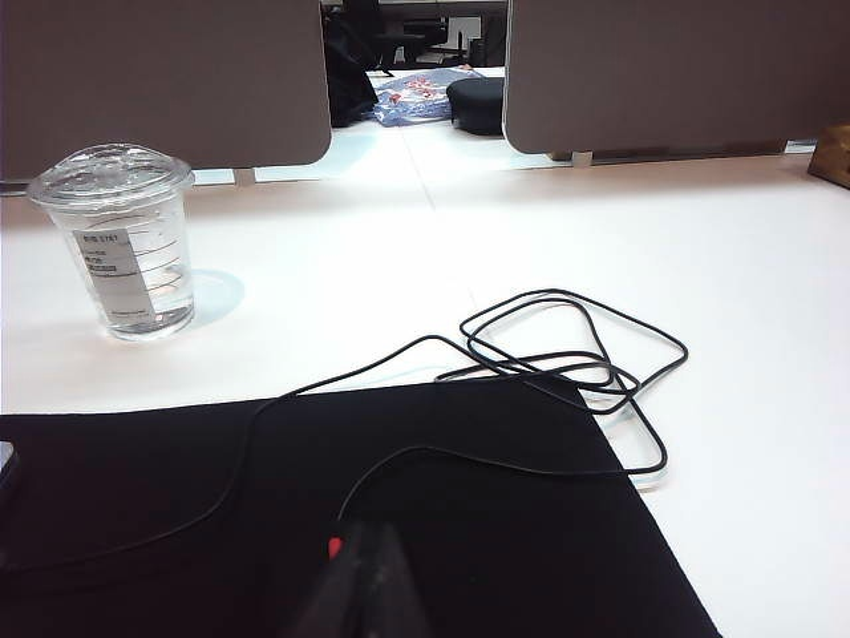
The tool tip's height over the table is 146 millimeters.
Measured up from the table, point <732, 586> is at 0 millimeters.
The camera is 227 millimeters above the table.
